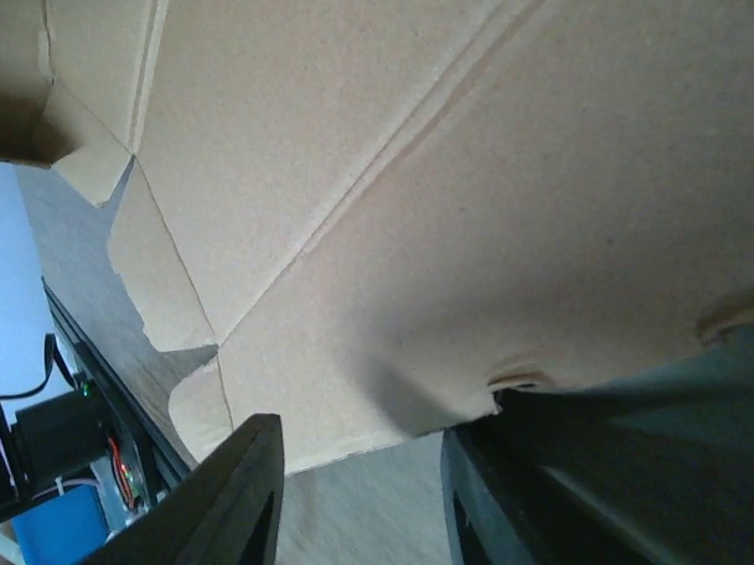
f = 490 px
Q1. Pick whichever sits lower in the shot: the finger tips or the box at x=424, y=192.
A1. the finger tips

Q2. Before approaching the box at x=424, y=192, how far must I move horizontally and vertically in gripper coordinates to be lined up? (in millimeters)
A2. right: 11; up: 47

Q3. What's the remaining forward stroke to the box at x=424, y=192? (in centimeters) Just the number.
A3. 1.1

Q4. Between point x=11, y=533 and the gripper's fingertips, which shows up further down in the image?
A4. point x=11, y=533

